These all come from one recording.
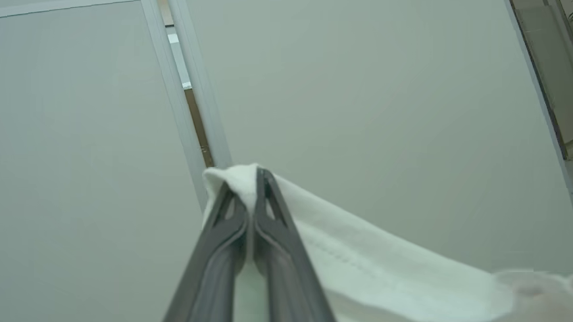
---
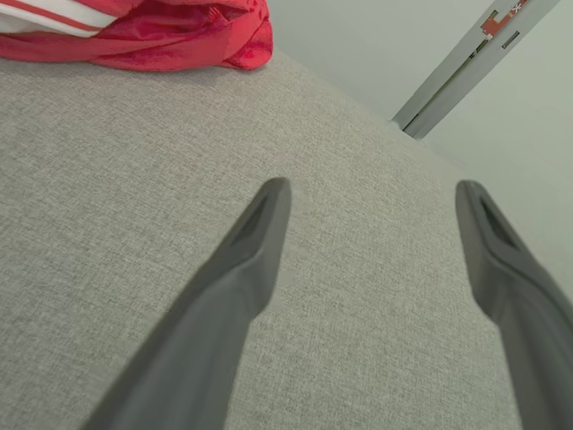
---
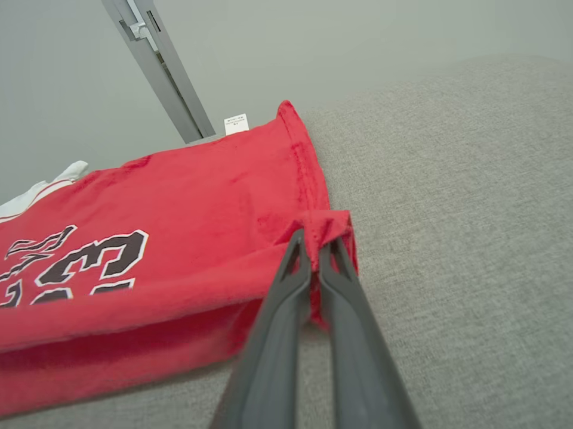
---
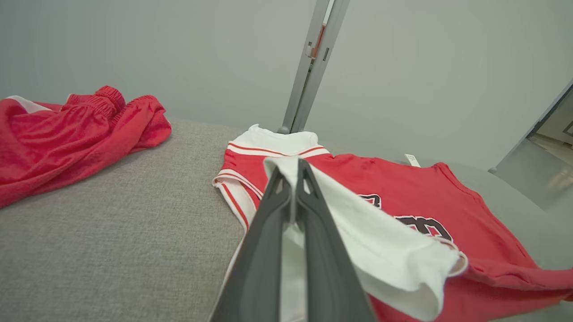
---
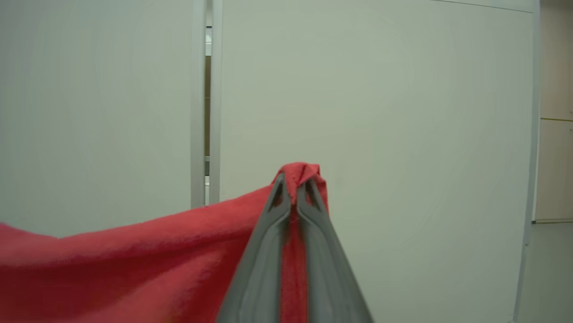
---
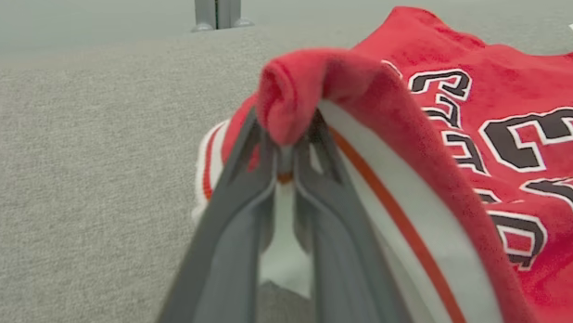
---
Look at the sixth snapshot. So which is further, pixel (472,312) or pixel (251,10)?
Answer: pixel (251,10)
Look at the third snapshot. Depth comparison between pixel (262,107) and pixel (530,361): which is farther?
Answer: pixel (262,107)
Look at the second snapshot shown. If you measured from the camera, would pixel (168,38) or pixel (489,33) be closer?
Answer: pixel (168,38)
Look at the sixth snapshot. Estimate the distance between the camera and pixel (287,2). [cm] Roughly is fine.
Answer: 73 centimeters
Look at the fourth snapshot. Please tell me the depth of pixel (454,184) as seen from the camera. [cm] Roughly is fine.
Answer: 39 centimeters
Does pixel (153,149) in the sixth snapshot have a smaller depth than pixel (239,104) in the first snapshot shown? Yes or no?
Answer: yes
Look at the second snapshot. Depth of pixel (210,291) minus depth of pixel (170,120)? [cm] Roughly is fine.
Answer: -19 centimeters
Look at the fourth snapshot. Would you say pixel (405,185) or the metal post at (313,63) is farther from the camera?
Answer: the metal post at (313,63)
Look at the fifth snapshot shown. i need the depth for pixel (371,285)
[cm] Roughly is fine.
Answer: 66 centimeters
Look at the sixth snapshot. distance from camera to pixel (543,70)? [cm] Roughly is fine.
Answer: 30 centimeters
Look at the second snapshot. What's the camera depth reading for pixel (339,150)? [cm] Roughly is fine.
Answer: 34 centimeters
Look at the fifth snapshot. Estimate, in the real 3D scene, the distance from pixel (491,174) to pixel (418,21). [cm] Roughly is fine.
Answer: 50 centimeters
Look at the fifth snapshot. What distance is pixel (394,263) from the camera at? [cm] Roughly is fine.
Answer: 66 centimeters
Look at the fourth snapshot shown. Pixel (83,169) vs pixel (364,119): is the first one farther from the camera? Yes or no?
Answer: no
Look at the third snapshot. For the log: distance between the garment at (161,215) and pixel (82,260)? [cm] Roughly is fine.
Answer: 6 centimeters
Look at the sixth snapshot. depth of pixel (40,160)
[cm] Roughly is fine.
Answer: 25 centimeters
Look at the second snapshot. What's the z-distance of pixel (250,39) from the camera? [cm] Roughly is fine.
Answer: 33 centimeters
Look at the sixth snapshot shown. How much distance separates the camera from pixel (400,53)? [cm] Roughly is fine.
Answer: 30 centimeters
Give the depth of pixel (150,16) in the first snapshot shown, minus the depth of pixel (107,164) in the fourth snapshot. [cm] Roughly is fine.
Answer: 35 centimeters
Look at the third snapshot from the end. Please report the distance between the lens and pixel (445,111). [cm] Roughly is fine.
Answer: 76 centimeters
